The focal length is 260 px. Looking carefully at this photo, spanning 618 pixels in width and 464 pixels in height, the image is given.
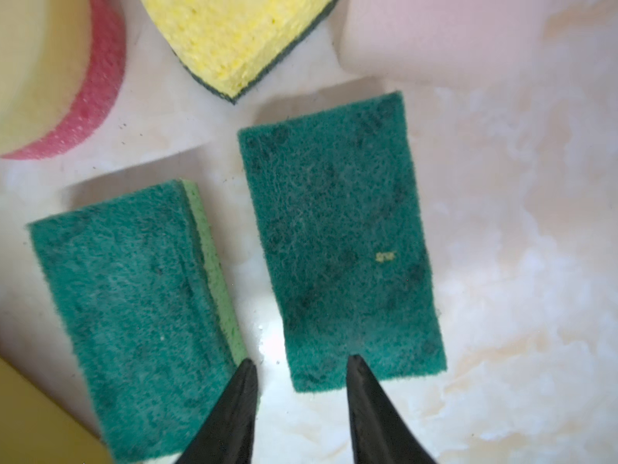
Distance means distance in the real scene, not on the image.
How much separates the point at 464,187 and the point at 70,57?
17.6 centimetres

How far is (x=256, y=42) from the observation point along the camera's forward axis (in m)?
0.10

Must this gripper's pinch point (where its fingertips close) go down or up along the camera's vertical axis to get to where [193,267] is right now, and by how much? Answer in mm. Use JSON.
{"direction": "up", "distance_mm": 34}

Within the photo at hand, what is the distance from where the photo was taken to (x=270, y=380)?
0.14m

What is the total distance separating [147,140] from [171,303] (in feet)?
0.24

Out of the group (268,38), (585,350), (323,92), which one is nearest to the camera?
(268,38)

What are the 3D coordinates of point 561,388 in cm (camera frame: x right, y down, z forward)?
(13.5, 7.8, 14.5)

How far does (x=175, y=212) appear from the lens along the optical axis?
110 millimetres

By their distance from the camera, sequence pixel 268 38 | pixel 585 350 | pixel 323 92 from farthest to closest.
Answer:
pixel 585 350 > pixel 323 92 > pixel 268 38

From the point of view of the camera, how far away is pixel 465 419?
0.15 m

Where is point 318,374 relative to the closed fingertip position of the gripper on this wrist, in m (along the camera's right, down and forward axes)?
(0.006, 0.009, 0.018)

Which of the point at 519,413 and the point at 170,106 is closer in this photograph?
the point at 170,106

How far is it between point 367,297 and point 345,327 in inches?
0.59

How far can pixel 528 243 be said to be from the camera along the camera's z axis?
0.440ft

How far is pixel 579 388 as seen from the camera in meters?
0.14

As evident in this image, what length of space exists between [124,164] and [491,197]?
183 mm

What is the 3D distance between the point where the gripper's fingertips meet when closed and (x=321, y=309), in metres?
0.02

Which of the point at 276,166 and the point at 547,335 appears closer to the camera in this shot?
the point at 276,166

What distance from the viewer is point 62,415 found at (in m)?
0.14

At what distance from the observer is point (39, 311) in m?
0.14

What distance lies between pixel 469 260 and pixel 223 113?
0.14m

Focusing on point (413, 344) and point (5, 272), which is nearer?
point (413, 344)

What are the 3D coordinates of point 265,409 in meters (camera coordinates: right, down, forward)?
(-0.024, 0.092, 0.145)

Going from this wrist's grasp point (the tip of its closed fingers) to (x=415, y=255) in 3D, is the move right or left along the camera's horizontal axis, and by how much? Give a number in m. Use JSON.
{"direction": "right", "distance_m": 0.045}

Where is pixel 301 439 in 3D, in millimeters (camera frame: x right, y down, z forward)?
(-4, 108, 148)

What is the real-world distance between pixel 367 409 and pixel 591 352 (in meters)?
0.15

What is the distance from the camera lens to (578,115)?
0.13m
